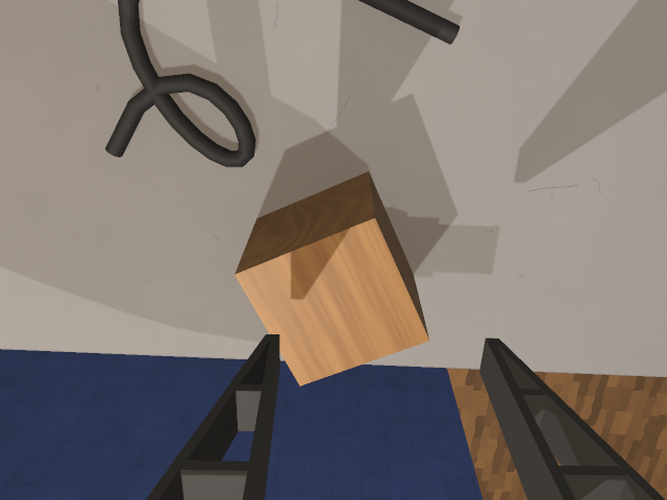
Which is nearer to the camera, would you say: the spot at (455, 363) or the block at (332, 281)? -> the block at (332, 281)
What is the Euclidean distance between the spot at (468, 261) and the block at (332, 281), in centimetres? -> 7.5cm
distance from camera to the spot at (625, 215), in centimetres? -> 21.4cm
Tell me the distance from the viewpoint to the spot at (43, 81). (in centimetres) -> 19.7cm
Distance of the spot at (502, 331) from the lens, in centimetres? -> 23.8cm
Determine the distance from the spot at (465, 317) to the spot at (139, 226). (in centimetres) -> 14.1cm
